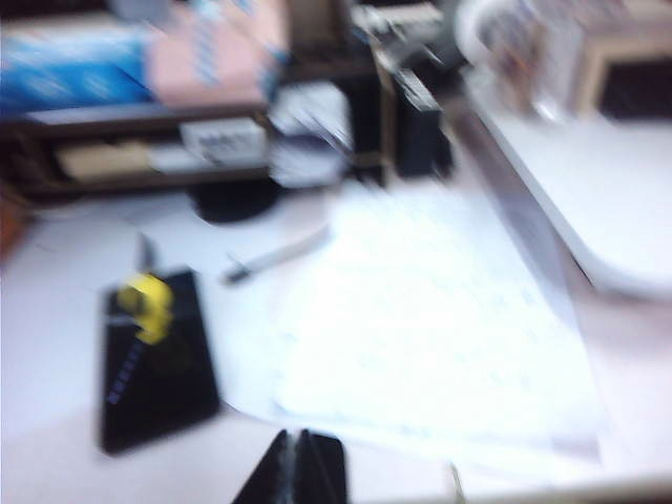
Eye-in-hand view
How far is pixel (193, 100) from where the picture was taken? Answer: 46.6 cm
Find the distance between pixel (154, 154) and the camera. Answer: 52.0 cm
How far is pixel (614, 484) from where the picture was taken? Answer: 27.0 cm
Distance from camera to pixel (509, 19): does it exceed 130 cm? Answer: No
